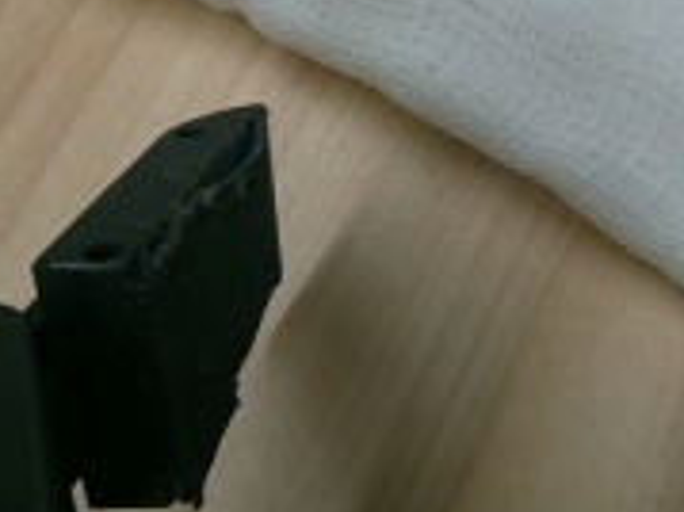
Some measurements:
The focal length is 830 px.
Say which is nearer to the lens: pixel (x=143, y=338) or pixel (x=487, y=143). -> Pixel (x=143, y=338).
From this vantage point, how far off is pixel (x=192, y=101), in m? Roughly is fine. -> 0.12 m.
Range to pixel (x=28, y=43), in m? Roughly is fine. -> 0.13 m.
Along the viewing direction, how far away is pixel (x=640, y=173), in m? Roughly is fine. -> 0.11 m.
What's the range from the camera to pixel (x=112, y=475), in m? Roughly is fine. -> 0.08 m.
